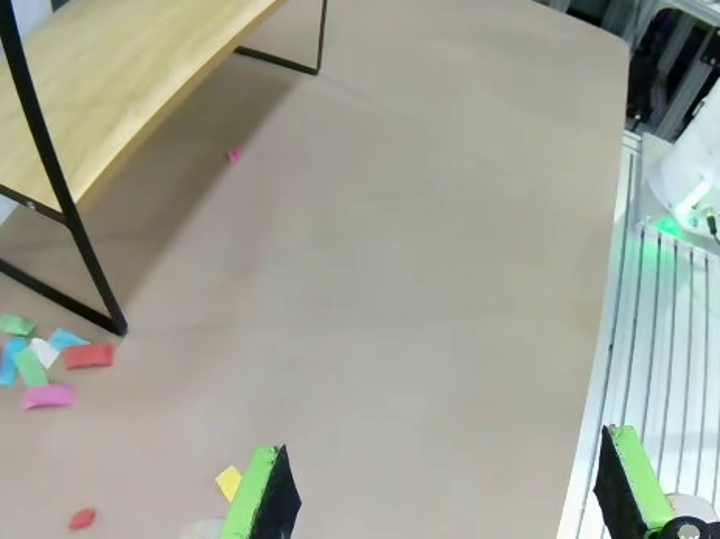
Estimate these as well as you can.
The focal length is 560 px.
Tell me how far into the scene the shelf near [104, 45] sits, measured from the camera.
approximately 426 millimeters
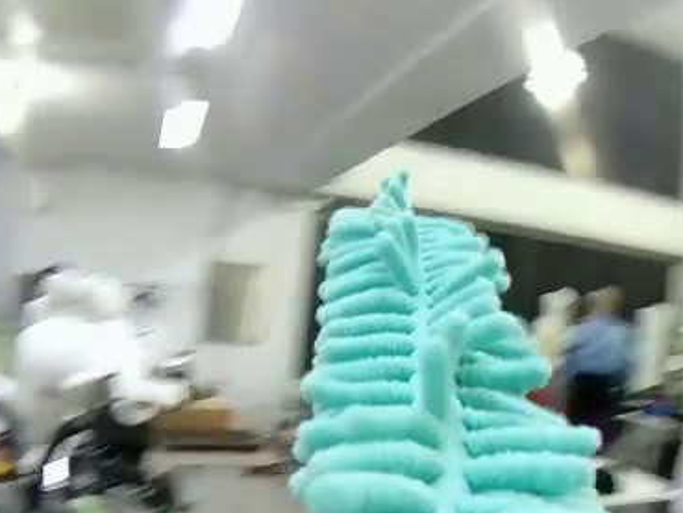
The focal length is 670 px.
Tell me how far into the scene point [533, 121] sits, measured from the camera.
approximately 6405 millimeters
